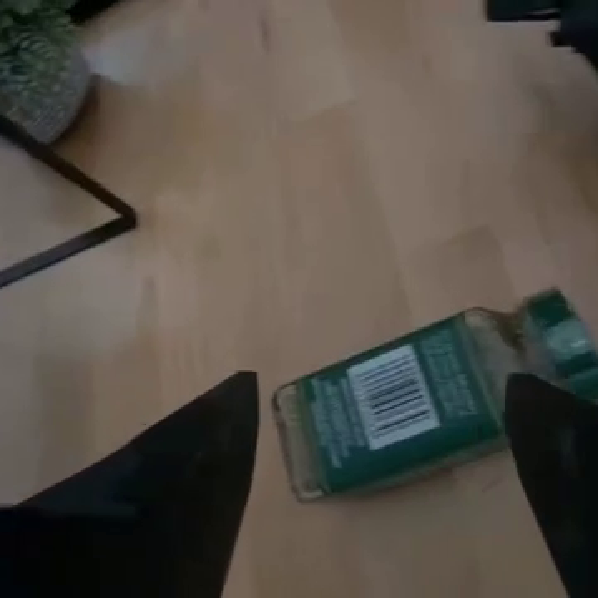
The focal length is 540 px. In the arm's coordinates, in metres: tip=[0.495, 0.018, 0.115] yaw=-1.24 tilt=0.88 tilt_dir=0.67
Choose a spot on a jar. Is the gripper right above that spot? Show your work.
Jar: pixel (424, 401)
Spot straight below the gripper: (452, 455)
Error right in the image ≈ -0.006 m
Error up in the image ≈ 0.016 m
Image right, in the arm's axes = (cos(yaw), sin(yaw)) = (cos(-1.24), sin(-1.24)) = (0.325, -0.946)
Image up, in the arm's axes = (-sin(yaw), cos(yaw)) = (0.946, 0.325)
Move = error right · image right + error up · image up = -0.006 · (0.325, -0.946) + 0.016 · (0.946, 0.325) = (0.013, 0.011) m
Goal = tip + move = (0.495, 0.018) + (0.013, 0.011) = (0.508, 0.029) m
Length of the move = √(0.013² + 0.011²) = 0.017 m
Lined up (within 0.02 m)? 0.017 < 0.02, so yes
